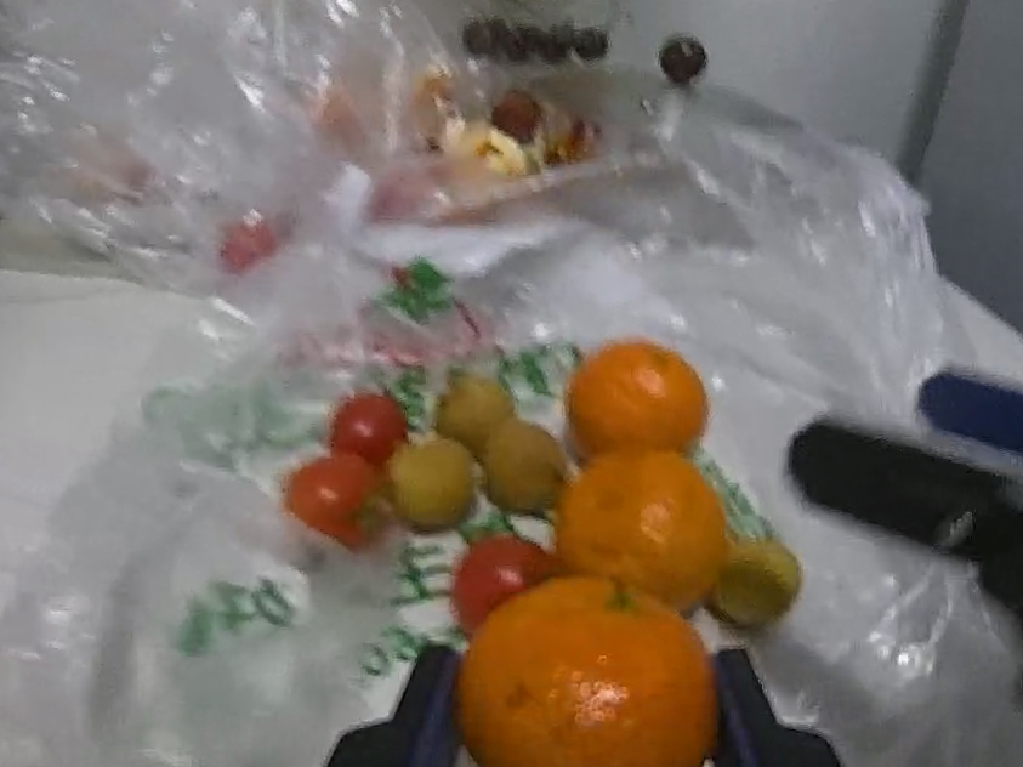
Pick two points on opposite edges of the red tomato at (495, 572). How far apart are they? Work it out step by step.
Actual size ~ 2.4 cm
Edge pixels: (452, 604), (534, 544)
Size in pixels = sqrt((534 - 452)**2 + (604 - 544)**2) = 102 px
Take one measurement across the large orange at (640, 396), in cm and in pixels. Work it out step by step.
Actual size ~ 4.4 cm
Edge pixels: (565, 401), (706, 392)
Size in pixels = sqrt((706 - 565)**2 + (401 - 392)**2) = 141 px
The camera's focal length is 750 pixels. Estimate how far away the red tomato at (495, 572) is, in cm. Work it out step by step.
Distance = focal length * actual size / size in pixels = 750 * 2.4 / 102 = 17.6 cm
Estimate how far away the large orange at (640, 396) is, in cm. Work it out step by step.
Distance = focal length * actual size / size in pixels = 750 * 4.4 / 141 = 23.4 cm
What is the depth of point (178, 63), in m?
0.244
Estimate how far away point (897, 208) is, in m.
0.242
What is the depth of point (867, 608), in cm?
20.8
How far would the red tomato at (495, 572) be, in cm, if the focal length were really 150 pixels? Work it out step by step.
Distance = focal length * actual size / size in pixels = 150 * 2.4 / 102 = 3.5 cm
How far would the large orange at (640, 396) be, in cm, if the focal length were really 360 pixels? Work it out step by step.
Distance = focal length * actual size / size in pixels = 360 * 4.4 / 141 = 11.2 cm
